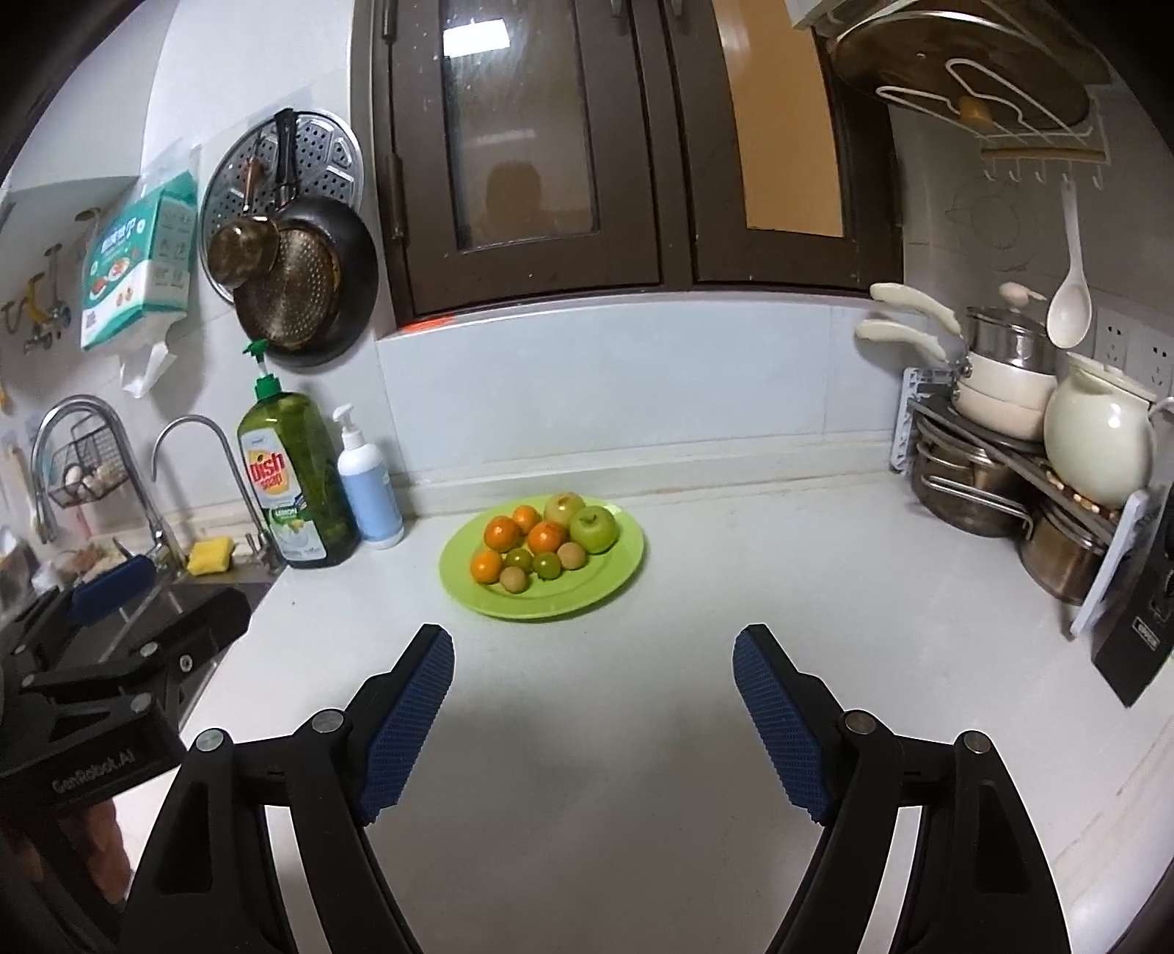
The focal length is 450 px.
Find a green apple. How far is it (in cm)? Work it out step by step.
Location: (593, 528)
Opposite edges: (577, 512), (611, 545)
Size in pixels = √((611 - 577)² + (545 - 512)²) = 47 px
Actual size ≈ 5.0 cm
Depth = focal length × actual size / size in pixels = 450 × 5.0 / 47 = 47.9 cm
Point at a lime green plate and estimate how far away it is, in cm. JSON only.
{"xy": [577, 591], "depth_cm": 42.4}
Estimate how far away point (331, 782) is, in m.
0.058
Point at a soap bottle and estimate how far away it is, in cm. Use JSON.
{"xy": [365, 475], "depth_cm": 48.7}
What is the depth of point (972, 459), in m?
0.396
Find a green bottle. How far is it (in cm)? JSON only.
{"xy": [287, 448], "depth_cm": 42.9}
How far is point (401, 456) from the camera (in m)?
0.579
